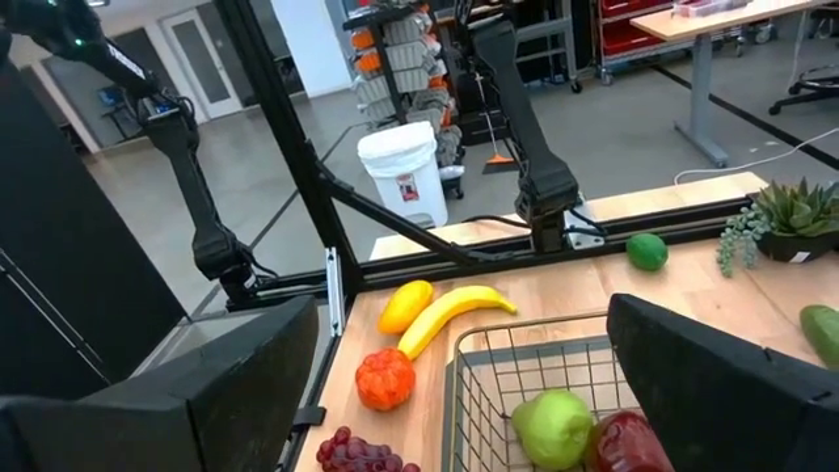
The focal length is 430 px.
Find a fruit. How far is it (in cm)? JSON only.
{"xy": [467, 299], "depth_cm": 64.9}
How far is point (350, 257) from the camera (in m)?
0.756
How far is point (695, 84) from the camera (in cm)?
245.7
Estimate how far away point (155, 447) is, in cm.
5.2
